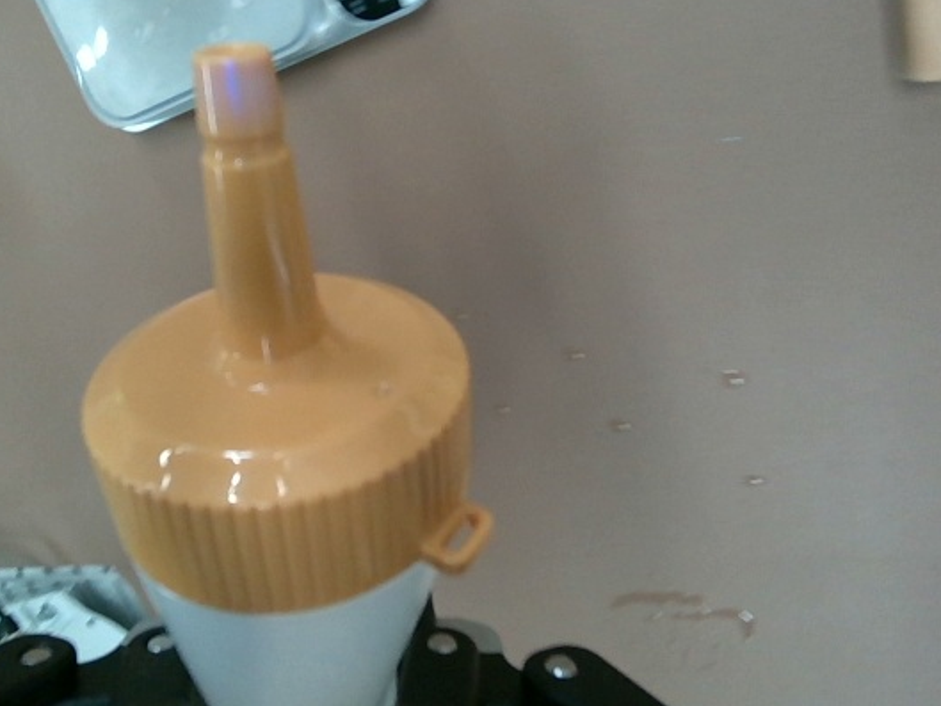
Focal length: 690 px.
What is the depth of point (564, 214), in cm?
36.4
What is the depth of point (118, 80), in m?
0.365
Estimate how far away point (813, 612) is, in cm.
42.9
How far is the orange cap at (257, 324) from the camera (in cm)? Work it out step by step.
Real size ≈ 6.0 cm
Edges: (196, 74), (326, 604)
Apparent size = √((326 − 196)² + (604 − 74)²) = 546 px
Depth = focal length × real size ÷ apparent size = 690 × 6.0 ÷ 546 = 7.6 cm
